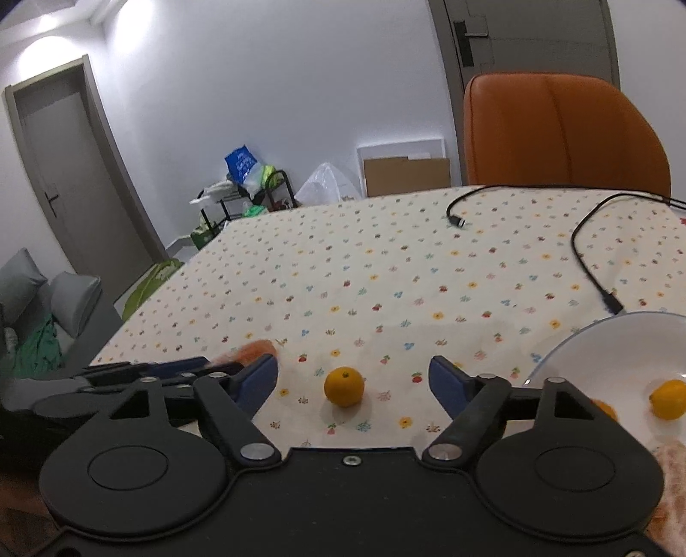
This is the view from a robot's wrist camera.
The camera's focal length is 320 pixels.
The z-distance from the camera to the orange at pixel x=344, y=385 is 18.4cm.
Point x=278, y=210 appears at a camera distance of 179.7cm.
The z-distance from the camera to point x=510, y=269 is 25.3cm.
Looking through the camera, point x=380, y=240 is about 34.7cm away.
